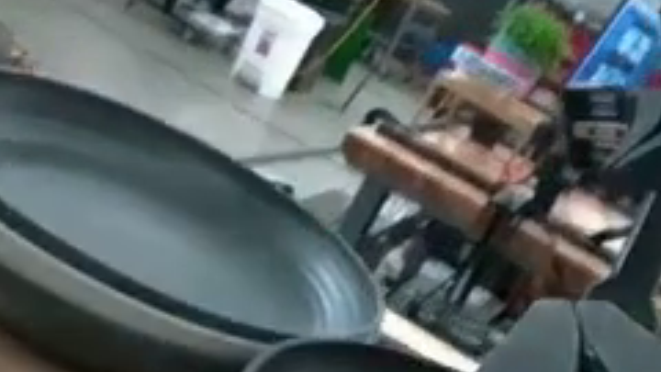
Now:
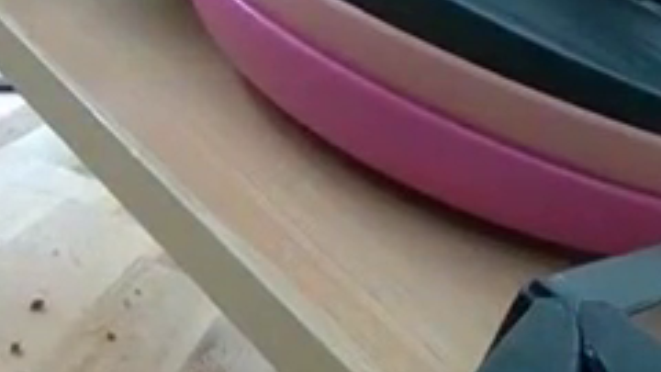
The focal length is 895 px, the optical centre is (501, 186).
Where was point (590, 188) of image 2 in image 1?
out of view
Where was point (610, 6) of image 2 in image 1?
out of view
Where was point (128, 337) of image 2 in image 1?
out of view
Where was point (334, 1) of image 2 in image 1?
out of view
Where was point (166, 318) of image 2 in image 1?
out of view
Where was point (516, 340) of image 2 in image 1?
on the gripper
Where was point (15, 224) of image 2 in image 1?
out of view
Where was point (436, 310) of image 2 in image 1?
out of view
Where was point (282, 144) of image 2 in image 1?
out of view
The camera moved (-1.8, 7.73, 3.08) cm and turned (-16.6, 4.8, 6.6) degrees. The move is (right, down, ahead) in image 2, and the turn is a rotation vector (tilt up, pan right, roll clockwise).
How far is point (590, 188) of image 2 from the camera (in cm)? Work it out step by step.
In image 1: out of view, so can't triangulate
Estimated depth: about 19.2 cm
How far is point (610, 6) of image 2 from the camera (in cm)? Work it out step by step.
In image 1: out of view, so can't triangulate
Estimated depth: about 34.9 cm
